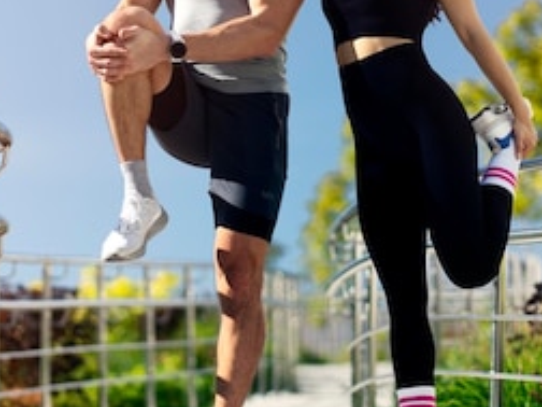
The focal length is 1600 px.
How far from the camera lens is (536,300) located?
921cm

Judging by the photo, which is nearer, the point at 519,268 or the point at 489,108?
the point at 489,108

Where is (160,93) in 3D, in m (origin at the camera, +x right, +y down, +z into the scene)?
(-0.35, -0.35, 5.03)

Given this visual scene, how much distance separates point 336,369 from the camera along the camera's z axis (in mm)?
22243

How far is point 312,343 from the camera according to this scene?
27747mm

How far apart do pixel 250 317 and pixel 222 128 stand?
2.00 ft

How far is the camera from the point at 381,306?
27.3 feet

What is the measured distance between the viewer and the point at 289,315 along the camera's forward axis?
1663 centimetres

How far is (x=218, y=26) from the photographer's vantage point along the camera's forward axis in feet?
16.0

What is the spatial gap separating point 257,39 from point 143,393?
9.40 metres

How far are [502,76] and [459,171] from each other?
327 mm

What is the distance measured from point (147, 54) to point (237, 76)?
0.46 metres

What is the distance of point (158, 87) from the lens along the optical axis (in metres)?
4.96

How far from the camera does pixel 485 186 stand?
475 cm

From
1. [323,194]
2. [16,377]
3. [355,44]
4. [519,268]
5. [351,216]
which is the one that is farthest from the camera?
[323,194]

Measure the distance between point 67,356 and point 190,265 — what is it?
5.02 feet

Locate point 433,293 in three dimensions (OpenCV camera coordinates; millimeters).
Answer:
(1048, 582, 10442)

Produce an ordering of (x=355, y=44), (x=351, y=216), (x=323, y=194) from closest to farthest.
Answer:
(x=355, y=44)
(x=351, y=216)
(x=323, y=194)

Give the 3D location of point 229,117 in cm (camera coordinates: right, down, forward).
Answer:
(-13, -27, 506)

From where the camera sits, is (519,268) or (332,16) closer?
(332,16)

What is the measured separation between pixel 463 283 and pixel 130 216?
1.02m

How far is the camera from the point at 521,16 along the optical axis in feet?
108
